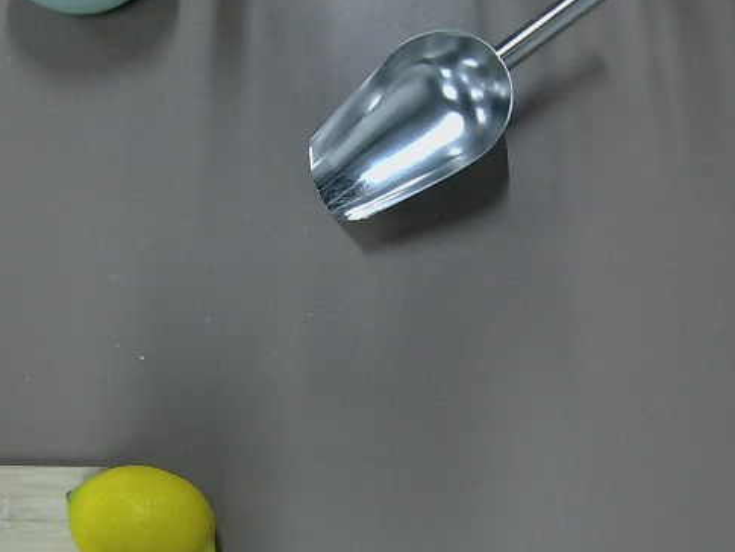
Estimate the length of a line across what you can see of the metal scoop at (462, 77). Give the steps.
Real size ≈ 8.7 cm
Edge pixels: (432, 32), (501, 135)
Size in the image = √((501 − 432)² + (135 − 32)²) = 124 px
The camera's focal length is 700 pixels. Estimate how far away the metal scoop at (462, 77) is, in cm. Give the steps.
Depth = focal length × real size / size in the image = 700 × 8.7 / 124 = 49.1 cm
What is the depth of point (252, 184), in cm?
50.2
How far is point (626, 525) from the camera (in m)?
0.442
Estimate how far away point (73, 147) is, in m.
0.514
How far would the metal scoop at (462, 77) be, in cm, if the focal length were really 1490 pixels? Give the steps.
Depth = focal length × real size / size in the image = 1490 × 8.7 / 124 = 104.5 cm
